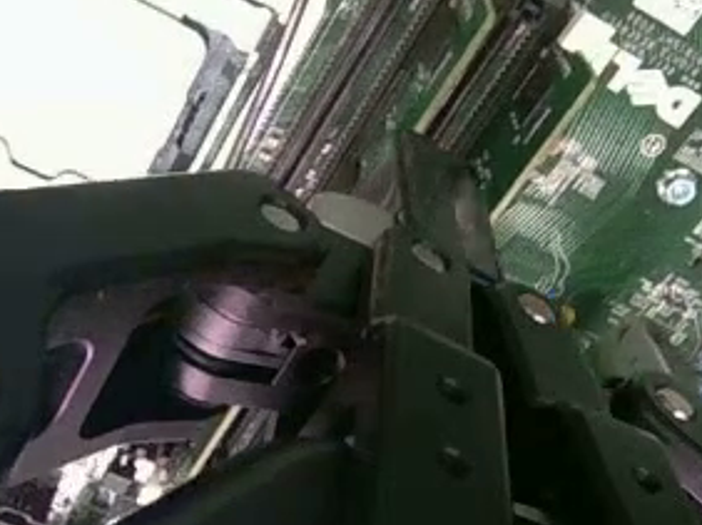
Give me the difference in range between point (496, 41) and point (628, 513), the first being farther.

Roughly 9.4 centimeters.

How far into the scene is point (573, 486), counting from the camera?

Roughly 10.0 centimeters.

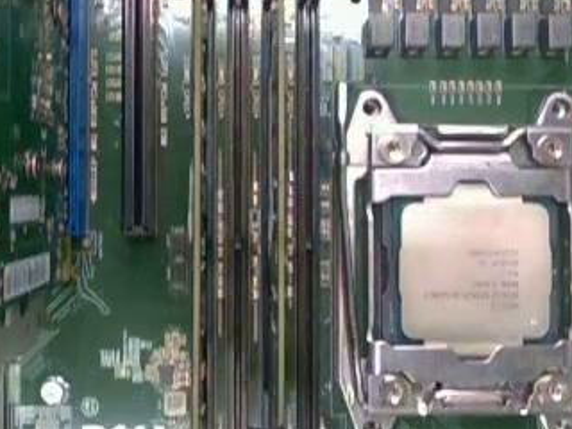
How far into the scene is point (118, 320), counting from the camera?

Roughly 20.6 centimeters.

